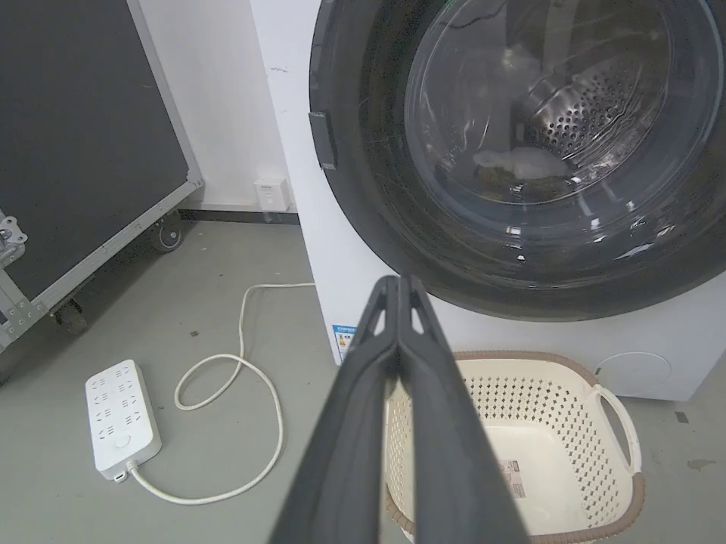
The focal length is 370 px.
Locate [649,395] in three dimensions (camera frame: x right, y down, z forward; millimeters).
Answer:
(495, 214, 564)

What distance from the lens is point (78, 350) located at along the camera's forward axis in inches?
35.56

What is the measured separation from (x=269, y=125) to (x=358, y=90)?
0.801m

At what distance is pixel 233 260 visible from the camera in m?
1.143

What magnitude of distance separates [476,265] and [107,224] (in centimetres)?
90.8

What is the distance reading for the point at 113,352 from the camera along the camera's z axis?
0.883 metres

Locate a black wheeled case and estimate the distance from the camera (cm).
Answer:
(35, 152), 77.1 cm

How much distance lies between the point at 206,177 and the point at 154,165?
0.207m

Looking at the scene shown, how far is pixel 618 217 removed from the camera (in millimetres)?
413

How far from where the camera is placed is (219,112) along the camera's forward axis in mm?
1147

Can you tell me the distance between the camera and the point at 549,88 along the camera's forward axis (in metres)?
0.390

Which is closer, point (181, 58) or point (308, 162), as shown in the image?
point (308, 162)

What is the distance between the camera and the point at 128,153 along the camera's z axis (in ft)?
3.300

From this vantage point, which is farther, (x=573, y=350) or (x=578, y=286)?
(x=573, y=350)

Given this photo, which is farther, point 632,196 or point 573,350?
point 573,350

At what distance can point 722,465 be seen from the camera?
0.490 m

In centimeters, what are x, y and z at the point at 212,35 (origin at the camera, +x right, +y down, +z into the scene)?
(-39.4, -62.5, 102.4)

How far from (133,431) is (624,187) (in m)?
0.857
